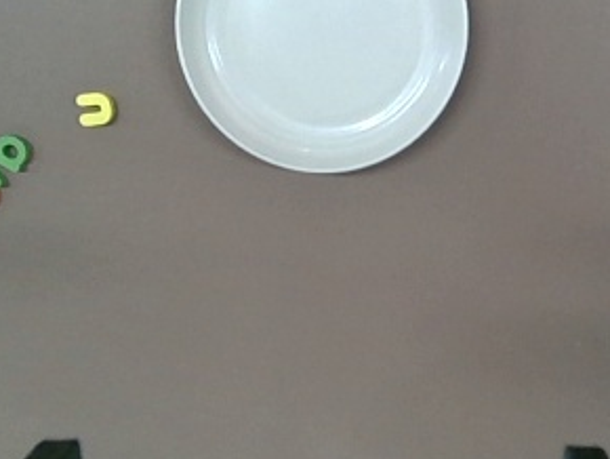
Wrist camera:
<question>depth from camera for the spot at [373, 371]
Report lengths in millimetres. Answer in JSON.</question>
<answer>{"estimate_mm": 633}</answer>
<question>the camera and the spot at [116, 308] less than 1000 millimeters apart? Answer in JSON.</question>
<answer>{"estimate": true}</answer>
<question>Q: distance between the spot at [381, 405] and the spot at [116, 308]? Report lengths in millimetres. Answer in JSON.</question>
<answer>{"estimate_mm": 217}</answer>
